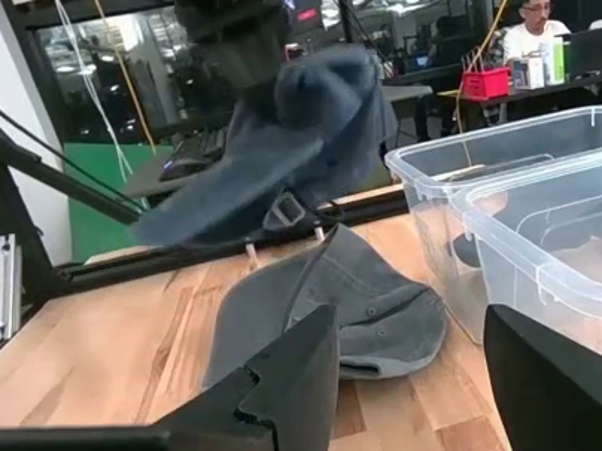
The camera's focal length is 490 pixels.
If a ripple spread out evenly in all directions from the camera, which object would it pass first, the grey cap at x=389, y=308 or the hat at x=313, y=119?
the hat

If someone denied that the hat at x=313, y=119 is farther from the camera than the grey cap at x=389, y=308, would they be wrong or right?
right

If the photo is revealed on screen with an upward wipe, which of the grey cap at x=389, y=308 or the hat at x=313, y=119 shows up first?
the grey cap

